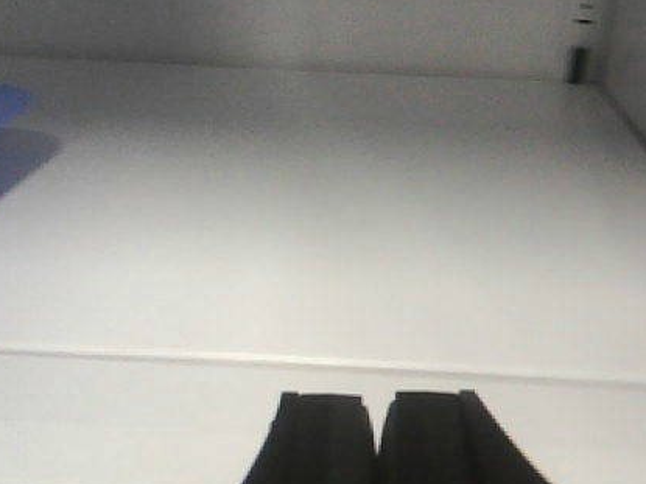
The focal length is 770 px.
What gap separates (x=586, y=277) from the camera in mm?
305

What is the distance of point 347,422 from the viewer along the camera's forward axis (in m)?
0.110

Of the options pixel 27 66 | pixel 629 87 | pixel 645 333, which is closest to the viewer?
pixel 645 333

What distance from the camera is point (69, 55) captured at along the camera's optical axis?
1.805 ft

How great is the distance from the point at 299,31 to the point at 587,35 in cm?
19.2

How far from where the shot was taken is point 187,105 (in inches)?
18.93

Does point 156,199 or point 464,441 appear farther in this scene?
point 156,199

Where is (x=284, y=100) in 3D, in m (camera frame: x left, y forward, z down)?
(0.024, 0.491, -0.090)

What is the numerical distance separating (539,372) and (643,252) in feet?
0.337

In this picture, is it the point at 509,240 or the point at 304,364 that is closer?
the point at 304,364

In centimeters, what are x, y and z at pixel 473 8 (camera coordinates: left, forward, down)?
(-10.0, 50.6, -15.5)

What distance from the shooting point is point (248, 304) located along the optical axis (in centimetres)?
29.0

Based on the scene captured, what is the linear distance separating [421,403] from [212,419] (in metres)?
0.133

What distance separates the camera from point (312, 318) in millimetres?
282

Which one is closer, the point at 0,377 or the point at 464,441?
the point at 464,441

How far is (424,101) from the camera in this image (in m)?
0.490

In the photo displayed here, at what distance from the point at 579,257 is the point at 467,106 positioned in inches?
7.33

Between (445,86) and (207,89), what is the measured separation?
0.156 metres

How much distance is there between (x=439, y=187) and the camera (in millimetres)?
378

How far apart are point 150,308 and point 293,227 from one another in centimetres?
8.0

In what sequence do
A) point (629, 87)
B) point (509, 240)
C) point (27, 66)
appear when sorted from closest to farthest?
point (509, 240)
point (629, 87)
point (27, 66)

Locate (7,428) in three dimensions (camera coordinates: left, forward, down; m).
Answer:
(0.091, 0.231, 0.054)

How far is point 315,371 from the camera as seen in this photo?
0.257m
